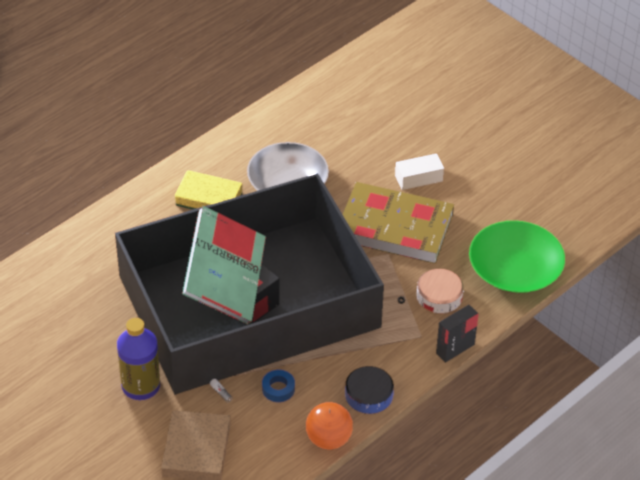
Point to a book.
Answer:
(398, 221)

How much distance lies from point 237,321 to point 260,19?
6.634ft

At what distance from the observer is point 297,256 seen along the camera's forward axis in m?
3.39

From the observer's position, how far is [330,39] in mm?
5094

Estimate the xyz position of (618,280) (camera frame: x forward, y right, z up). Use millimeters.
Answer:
(4074, 674, -91)

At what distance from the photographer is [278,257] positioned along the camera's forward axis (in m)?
3.39

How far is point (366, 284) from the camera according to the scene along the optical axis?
3.27 metres

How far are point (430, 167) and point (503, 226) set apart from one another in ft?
0.65

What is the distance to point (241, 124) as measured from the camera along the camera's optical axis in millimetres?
3637

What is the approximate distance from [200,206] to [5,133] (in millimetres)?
1509

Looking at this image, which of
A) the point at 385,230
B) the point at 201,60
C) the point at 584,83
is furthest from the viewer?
the point at 201,60

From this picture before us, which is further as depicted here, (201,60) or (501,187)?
(201,60)

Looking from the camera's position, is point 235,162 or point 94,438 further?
point 235,162

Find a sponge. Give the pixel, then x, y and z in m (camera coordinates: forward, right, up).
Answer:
[205,190], at (3.471, -0.220, 0.095)

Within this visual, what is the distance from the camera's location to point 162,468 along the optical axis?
303.7 centimetres

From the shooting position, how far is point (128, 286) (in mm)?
3293

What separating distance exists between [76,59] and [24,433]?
209.2 cm

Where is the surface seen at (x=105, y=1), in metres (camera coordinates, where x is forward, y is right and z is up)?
(5.193, -0.618, 0.687)

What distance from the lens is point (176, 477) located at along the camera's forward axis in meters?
3.05
